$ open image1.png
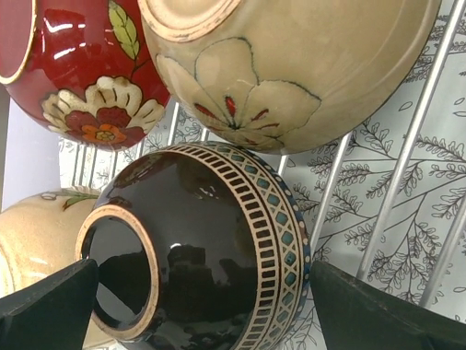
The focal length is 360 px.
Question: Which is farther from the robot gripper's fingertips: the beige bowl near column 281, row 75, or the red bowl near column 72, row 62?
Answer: red bowl

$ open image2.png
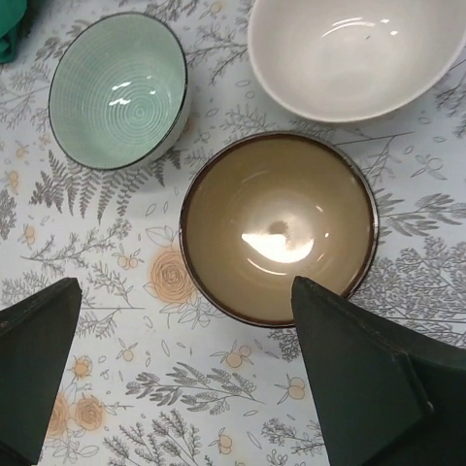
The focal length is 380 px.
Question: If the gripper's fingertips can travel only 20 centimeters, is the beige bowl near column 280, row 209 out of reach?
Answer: no

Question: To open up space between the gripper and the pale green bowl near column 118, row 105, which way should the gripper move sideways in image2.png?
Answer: right

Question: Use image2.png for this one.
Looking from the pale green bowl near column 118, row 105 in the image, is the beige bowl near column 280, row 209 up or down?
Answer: down

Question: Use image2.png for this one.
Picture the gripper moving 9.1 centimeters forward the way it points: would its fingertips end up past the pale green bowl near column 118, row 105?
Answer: no

